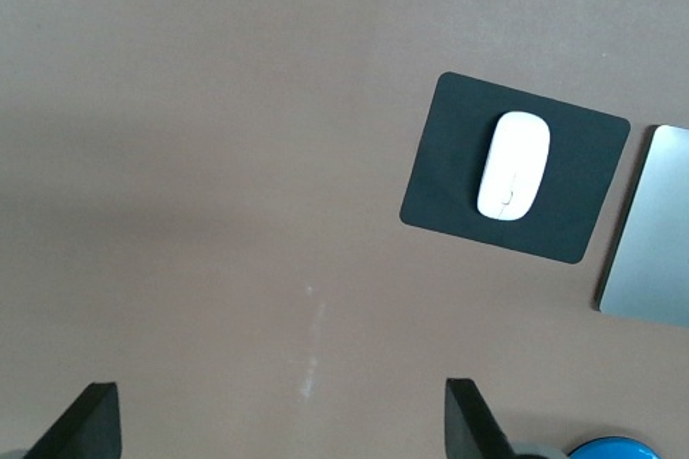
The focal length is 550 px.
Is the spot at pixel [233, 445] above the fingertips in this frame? no
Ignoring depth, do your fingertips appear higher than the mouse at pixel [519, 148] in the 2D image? no
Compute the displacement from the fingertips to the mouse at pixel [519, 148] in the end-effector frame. right by 20.8 centimetres, then up by 6.2 centimetres, then forward by 39.0 centimetres
